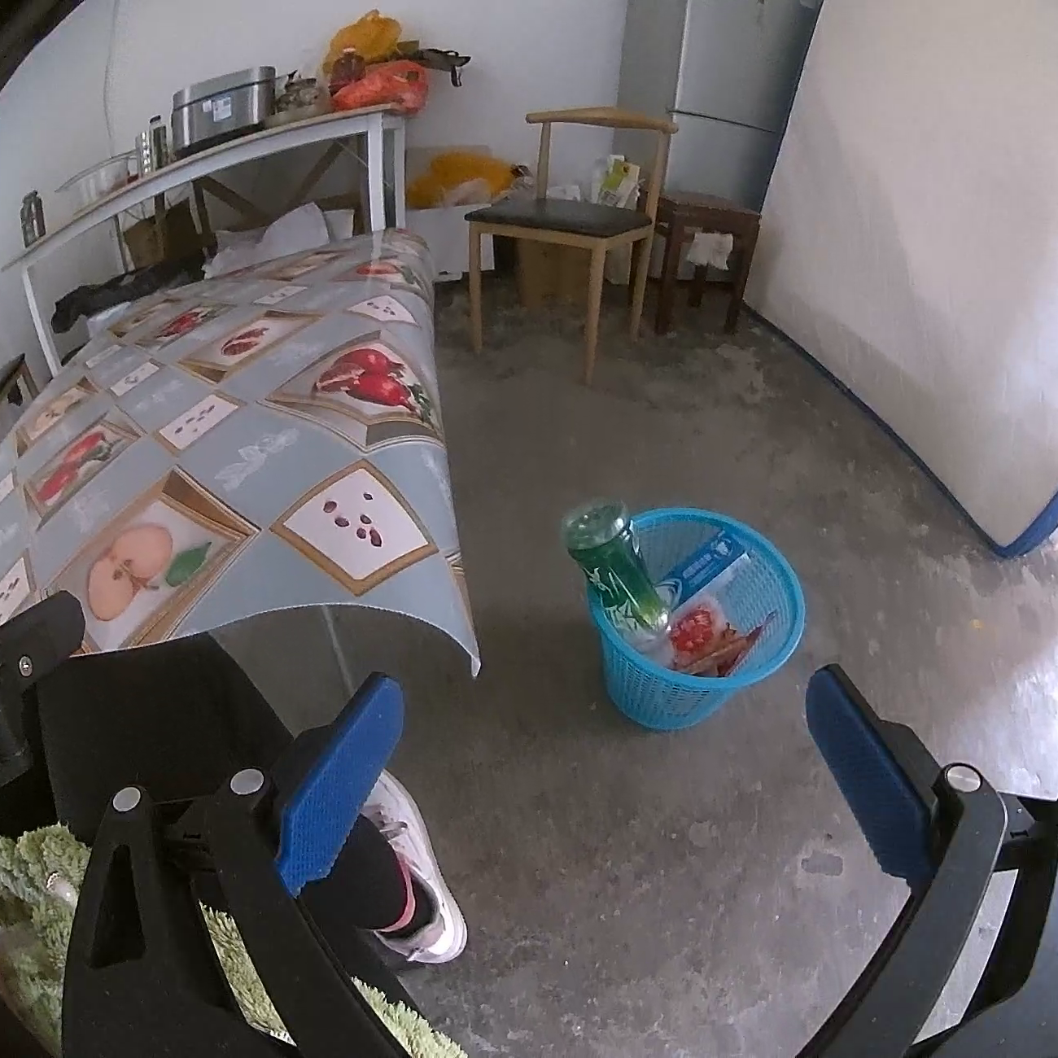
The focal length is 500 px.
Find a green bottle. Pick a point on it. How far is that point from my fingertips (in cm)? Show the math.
Where the fingertips would meet: at (604, 675), depth ≈ 12.9 cm
Green bottle: at (599, 538), depth ≈ 46.8 cm
Forward = object depth - fingertip depth = 46.8 - 12.9 = 33.9 cm
Right of the fingertips ≈ -0.2 cm
Down from the fingertips ≈ -3.6 cm
Distance = √(forward² + right² + down²) = √(33.9² + (-0.2)² + (-3.6)²) = 34.1 cm
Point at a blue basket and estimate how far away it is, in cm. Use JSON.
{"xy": [653, 696], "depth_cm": 54.3}
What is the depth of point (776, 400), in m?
1.294
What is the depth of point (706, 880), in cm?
50.4
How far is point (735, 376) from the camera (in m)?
1.358
